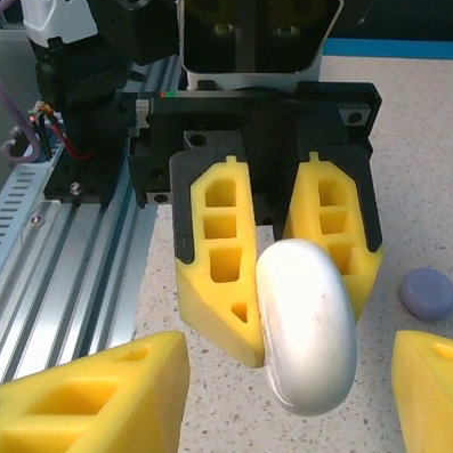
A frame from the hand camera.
If you faced the camera, which of your ears, right or left, would be nearer to the case at column 306, row 326?
Answer:
left
If this photo were flipped vertically, which side would the case at column 306, row 326 be on, right or left?
Answer:
right
